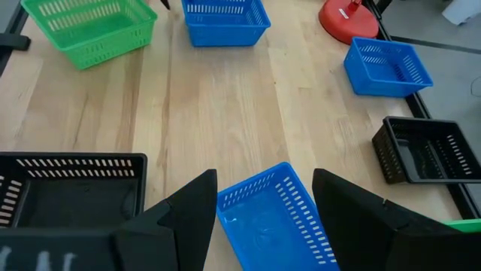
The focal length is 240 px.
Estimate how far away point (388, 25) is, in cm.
221.0
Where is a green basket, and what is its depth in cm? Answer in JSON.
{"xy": [95, 29], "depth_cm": 41.7}
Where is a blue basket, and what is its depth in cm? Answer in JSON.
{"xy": [383, 65], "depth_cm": 53.9}
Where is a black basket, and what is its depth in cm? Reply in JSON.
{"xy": [422, 146], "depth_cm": 45.6}
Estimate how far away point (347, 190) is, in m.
0.081
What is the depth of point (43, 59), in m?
0.369
